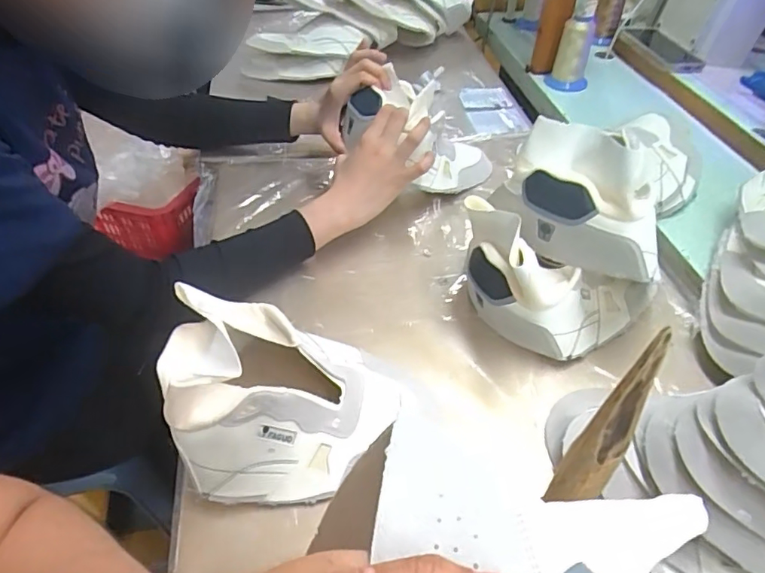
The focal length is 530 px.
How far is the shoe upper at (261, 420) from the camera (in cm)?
44.7
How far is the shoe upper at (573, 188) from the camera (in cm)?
48.7
